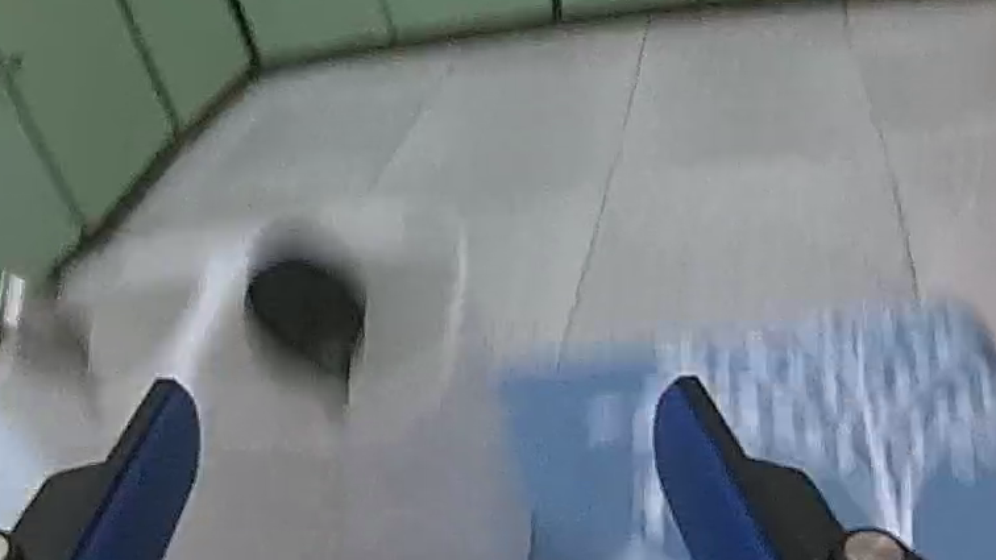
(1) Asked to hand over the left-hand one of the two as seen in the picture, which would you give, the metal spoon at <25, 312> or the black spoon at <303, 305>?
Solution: the metal spoon
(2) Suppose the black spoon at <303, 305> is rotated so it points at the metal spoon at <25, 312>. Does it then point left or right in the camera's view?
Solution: left
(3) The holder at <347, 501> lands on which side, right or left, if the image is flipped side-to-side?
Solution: right
